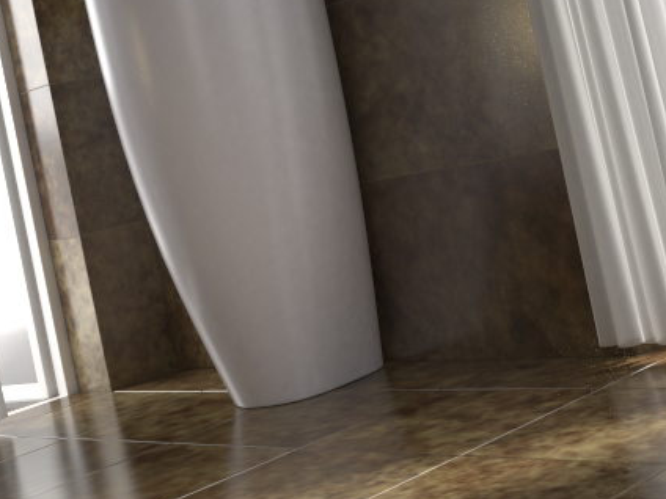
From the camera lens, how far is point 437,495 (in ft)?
5.80

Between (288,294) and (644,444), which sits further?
(288,294)

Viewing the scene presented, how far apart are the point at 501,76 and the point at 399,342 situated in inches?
23.9

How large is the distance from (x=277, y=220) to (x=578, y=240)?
0.53 m

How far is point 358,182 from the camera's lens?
8.93ft

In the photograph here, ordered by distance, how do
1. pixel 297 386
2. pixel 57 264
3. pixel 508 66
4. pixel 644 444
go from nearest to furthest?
pixel 644 444 → pixel 508 66 → pixel 297 386 → pixel 57 264

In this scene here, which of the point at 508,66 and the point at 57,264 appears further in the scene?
the point at 57,264

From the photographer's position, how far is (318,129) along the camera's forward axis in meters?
2.49

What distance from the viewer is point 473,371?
8.22ft

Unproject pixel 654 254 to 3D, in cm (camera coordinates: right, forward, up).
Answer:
(50, 221, 0)

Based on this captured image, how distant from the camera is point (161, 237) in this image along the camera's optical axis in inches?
100

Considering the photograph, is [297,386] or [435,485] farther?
[297,386]

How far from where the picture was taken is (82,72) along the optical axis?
3.15m

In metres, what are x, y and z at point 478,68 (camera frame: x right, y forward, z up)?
(0.26, 2.44, 0.33)

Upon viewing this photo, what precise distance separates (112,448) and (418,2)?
0.98 m

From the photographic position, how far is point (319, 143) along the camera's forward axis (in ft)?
8.19

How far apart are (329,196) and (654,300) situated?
613 mm

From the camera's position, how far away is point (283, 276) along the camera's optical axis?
2486 millimetres

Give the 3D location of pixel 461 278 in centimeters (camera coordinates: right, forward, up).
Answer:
(23, 259, -5)

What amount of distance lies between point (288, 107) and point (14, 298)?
3.78 feet

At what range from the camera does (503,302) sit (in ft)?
8.30

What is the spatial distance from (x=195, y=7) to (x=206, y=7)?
20mm

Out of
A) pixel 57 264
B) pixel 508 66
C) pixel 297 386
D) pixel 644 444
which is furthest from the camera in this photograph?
pixel 57 264
